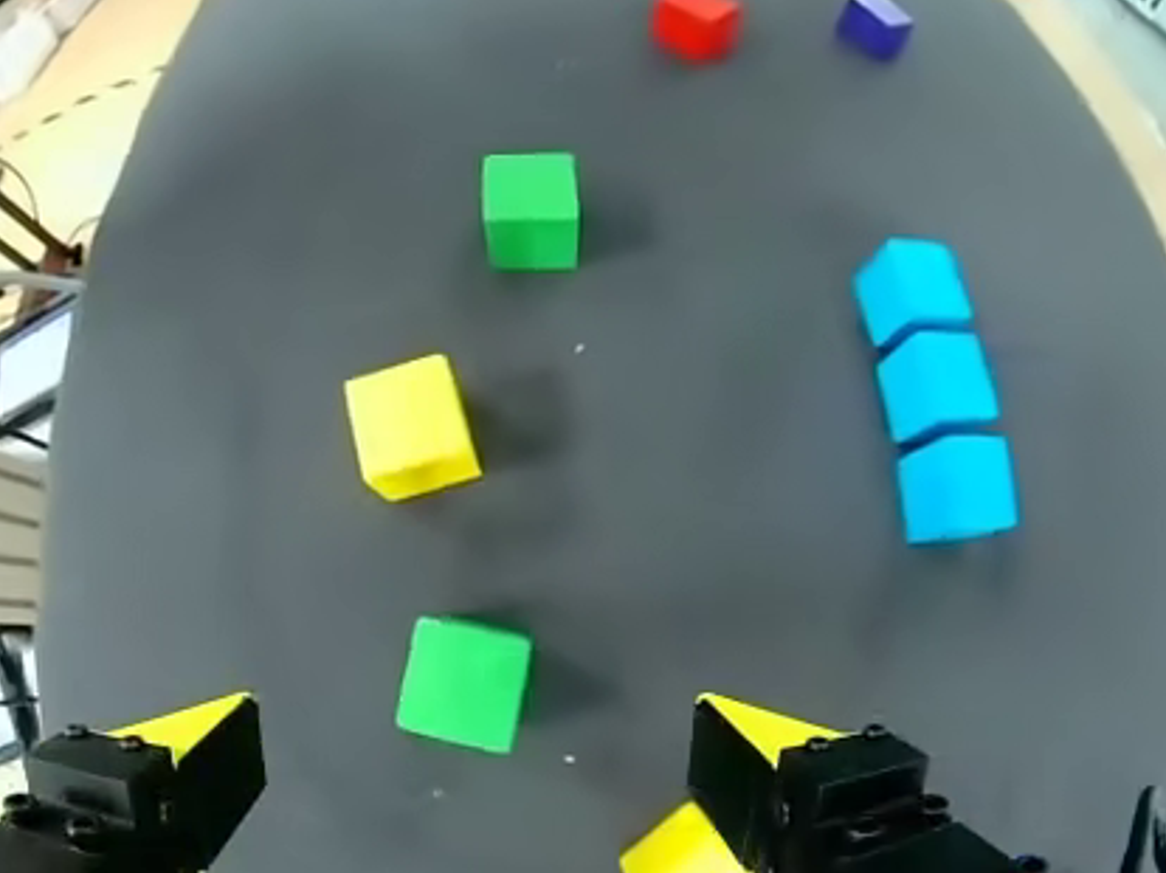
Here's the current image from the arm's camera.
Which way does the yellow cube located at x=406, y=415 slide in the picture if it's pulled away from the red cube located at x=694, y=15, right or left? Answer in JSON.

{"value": "left"}

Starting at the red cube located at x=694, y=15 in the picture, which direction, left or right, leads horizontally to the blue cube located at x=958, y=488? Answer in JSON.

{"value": "right"}

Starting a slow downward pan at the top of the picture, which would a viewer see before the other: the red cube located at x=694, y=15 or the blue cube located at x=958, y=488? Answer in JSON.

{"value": "the red cube"}

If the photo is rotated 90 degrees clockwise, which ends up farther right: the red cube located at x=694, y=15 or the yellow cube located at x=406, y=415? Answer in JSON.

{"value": "the red cube"}

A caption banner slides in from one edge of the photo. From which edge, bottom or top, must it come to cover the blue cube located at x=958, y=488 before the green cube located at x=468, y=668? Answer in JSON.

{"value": "top"}

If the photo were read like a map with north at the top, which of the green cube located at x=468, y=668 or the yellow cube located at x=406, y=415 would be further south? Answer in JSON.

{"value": "the green cube"}

